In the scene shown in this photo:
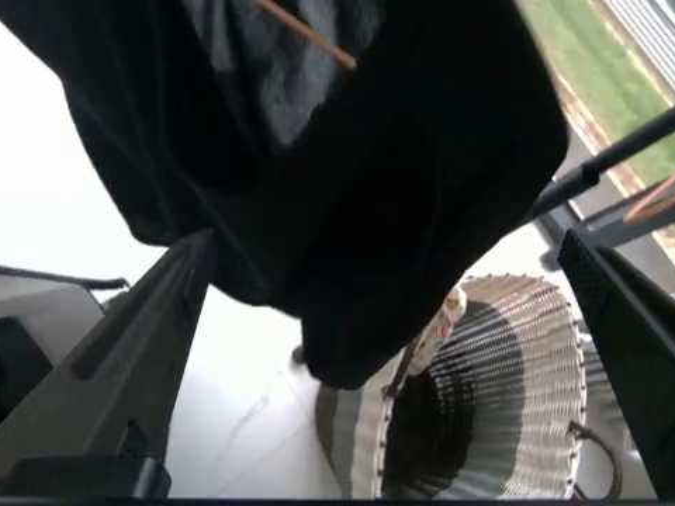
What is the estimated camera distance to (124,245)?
1.054m

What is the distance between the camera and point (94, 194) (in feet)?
3.532

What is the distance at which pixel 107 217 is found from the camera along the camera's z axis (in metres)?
1.069

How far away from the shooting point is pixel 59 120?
110.6 cm

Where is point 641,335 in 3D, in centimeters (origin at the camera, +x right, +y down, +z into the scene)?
(11.9, 3.2, 17.4)

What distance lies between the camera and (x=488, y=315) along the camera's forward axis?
1025 mm

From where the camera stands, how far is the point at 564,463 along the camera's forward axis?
780mm

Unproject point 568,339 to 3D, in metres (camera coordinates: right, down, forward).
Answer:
(0.461, 0.173, 0.890)

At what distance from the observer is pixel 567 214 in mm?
1359

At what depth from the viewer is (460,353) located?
108.5cm

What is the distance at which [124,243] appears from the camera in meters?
1.054
